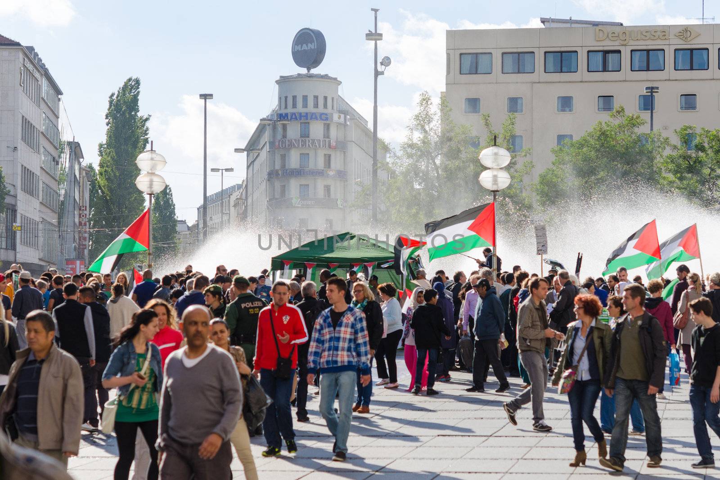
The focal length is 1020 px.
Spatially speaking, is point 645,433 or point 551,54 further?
point 551,54

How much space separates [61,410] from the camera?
21.5 ft

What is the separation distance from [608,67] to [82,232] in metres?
39.6

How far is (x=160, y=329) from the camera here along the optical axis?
29.1ft

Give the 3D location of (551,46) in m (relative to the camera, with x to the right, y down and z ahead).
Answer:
(13.97, -14.09, 74.25)

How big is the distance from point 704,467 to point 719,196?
163 feet

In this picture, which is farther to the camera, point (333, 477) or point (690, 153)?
point (690, 153)

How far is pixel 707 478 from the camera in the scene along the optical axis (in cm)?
855

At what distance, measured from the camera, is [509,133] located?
6012 cm

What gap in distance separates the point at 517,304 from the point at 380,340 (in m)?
3.59

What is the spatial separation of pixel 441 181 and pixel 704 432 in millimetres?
52116

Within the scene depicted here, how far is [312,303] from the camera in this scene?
14.5m

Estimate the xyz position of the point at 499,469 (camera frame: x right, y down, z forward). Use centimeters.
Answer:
(125, 207, 918)

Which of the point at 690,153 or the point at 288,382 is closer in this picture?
the point at 288,382

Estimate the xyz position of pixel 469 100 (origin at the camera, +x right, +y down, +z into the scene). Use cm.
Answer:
(802, -1018, 7462)

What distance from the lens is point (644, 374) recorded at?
29.6 ft

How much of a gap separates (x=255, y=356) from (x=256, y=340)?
313mm

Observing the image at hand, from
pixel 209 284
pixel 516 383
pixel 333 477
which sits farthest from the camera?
pixel 516 383

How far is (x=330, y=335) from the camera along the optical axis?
10.2 m

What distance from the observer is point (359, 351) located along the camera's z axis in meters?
10.2

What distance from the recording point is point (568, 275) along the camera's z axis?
1608cm

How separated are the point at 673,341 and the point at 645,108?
61752 millimetres

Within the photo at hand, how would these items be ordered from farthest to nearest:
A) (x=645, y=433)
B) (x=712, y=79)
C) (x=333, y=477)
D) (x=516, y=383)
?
(x=712, y=79)
(x=516, y=383)
(x=645, y=433)
(x=333, y=477)
